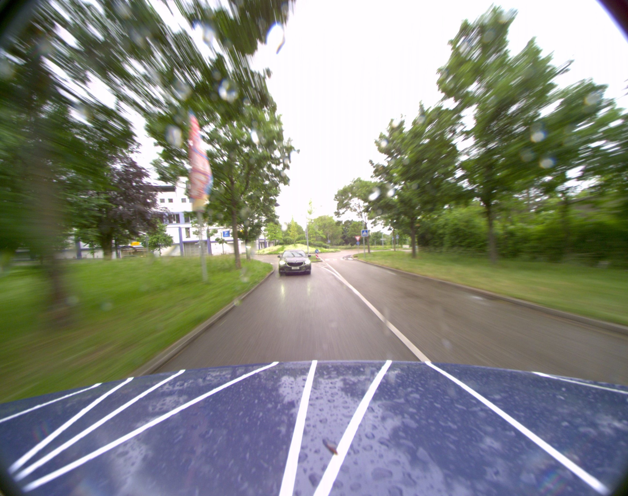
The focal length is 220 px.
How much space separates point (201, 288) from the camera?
26.3 feet

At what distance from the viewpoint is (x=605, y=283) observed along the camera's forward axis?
6399 millimetres

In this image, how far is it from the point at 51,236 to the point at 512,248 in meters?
23.3

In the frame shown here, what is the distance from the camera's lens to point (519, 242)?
16.3 meters

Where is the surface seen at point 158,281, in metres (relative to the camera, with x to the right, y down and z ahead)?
(-5.62, 1.10, 7.89)

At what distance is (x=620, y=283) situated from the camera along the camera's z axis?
6445mm

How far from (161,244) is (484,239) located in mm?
68423

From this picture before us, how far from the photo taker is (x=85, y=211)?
67.3 feet

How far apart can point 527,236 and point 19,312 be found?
24.5 meters

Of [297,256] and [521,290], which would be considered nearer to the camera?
[521,290]

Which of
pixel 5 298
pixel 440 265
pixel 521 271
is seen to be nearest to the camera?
pixel 5 298

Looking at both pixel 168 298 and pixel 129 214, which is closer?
pixel 168 298

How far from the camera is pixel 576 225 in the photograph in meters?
12.9

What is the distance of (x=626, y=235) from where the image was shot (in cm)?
1123

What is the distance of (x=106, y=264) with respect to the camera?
9.40 metres

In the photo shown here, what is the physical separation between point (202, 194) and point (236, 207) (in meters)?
6.98

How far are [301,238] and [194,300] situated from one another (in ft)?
144

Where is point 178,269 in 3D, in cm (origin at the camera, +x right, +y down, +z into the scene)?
(-620, 87, 999)

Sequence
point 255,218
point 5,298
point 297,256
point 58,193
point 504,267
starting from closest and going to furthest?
1. point 5,298
2. point 504,267
3. point 297,256
4. point 58,193
5. point 255,218

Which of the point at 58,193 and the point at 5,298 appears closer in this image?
the point at 5,298

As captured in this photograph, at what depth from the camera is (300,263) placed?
40.5ft

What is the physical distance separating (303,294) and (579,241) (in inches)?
695

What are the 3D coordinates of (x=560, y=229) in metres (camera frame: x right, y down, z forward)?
(15.34, -1.31, 13.79)
